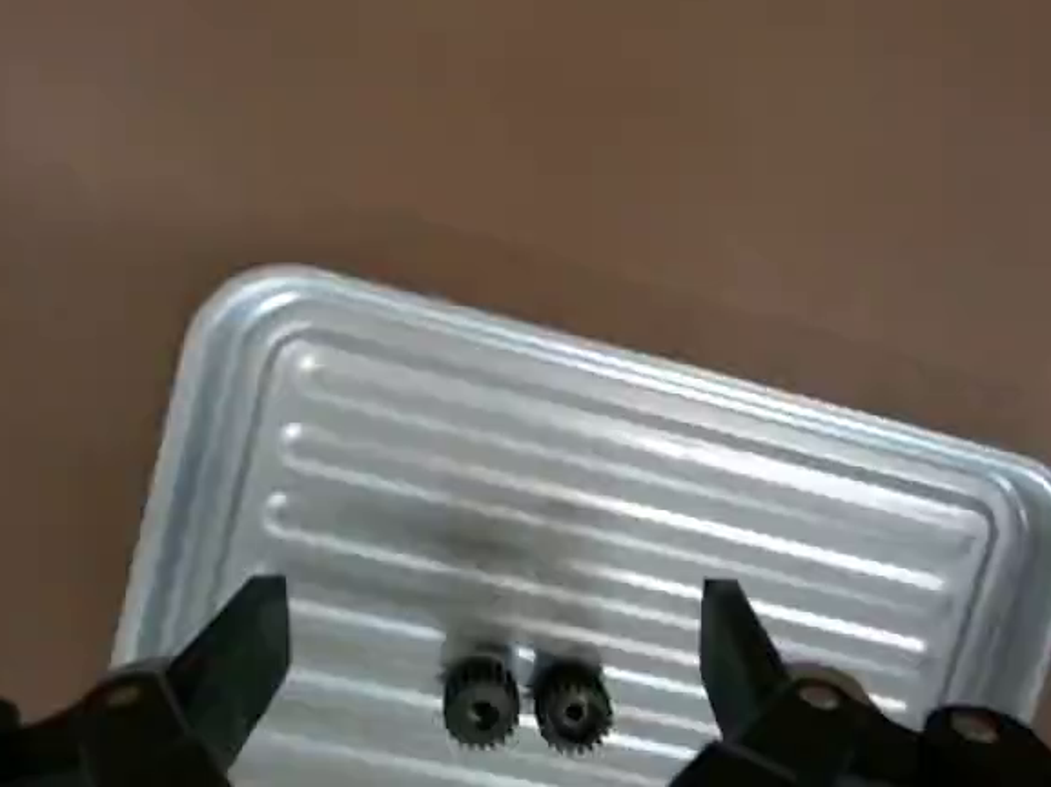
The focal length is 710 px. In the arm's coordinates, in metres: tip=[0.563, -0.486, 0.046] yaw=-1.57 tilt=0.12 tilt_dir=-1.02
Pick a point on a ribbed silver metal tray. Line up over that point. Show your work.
Ribbed silver metal tray: at (753, 505)
Where the gripper would land: (494, 525)
Offset right in the image ≈ 0.077 m
Offset up in the image ≈ 0.004 m
Image right, in the arm's axes = (cos(yaw), sin(yaw)) = (cos(-1.57), sin(-1.57)) = (0.001, -1.000)
Image up, in the arm's axes = (-sin(yaw), cos(yaw)) = (1.000, 0.001)
Move = offset right × image right + offset up × image up = 0.077 × (0.001, -1.000) + 0.004 × (1.000, 0.001) = (0.004, -0.077) m
Goal = tip + move = (0.563, -0.486) + (0.004, -0.077) = (0.567, -0.563) m
Distance to move = √(0.004² + (-0.077)²) = 0.077 m
Lined up already (within 0.02 m)? 0.077 ≥ 0.02, so no
